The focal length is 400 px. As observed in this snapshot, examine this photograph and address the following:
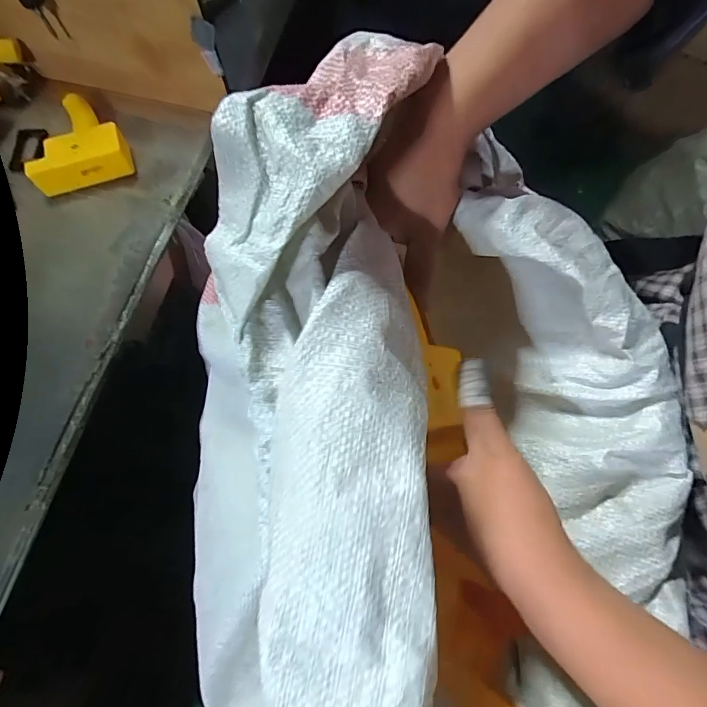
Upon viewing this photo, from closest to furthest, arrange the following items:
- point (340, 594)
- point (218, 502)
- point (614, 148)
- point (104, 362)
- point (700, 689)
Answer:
point (340, 594) → point (700, 689) → point (218, 502) → point (104, 362) → point (614, 148)

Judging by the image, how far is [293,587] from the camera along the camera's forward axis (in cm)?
15.7

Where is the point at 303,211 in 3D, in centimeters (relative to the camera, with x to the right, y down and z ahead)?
(-2.2, -6.1, 17.3)

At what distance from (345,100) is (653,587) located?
317 millimetres

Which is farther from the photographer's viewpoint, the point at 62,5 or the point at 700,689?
the point at 62,5

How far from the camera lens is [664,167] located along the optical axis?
1211 mm

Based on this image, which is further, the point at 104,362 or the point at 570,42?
the point at 104,362

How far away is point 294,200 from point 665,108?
1616 millimetres

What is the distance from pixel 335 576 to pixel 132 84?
80.3 centimetres

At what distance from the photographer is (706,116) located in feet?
4.116

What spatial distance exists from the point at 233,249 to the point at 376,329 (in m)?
0.077

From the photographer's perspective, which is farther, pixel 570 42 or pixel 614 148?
pixel 614 148

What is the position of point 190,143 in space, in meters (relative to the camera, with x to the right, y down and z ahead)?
(-0.252, -0.324, 0.626)

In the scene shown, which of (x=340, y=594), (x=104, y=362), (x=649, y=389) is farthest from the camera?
(x=104, y=362)

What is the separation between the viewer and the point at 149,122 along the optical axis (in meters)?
0.666

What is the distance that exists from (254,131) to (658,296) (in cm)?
33.4

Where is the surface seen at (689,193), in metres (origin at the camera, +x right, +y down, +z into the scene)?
(0.992, -0.473, 1.196)

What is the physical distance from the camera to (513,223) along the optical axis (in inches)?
10.81

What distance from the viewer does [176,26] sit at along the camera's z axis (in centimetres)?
55.2

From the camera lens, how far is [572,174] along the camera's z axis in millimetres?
1425

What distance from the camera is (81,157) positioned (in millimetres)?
572

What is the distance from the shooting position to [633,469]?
10.58 inches

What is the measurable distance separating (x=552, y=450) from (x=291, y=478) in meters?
0.200
